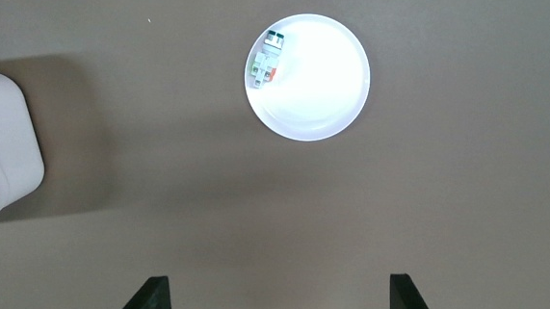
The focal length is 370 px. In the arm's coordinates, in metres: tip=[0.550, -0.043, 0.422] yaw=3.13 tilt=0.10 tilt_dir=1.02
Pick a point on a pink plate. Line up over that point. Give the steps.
Pink plate: at (322, 98)
Going straight down, the gripper lands at: (309, 130)
Error right in the picture: about 0.020 m
Error up in the picture: about 0.048 m
Picture right, in the arm's axes = (cos(yaw), sin(yaw)) = (cos(3.13), sin(3.13)) = (-1.000, 0.012)
Picture up, in the arm's axes = (-sin(yaw), cos(yaw)) = (-0.012, -1.000)
Move = error right * picture right + error up * picture up = 0.020 * (-1.000, 0.012) + 0.048 * (-0.012, -1.000) = (-0.021, -0.048) m
Target = tip + move = (0.550, -0.043) + (-0.021, -0.048) = (0.529, -0.091) m
Length of the move = sqrt((-0.021)^2 + (-0.048)^2) = 0.052 m
Lined up before moving (within 0.02 m)? 0.052 >= 0.02, so no
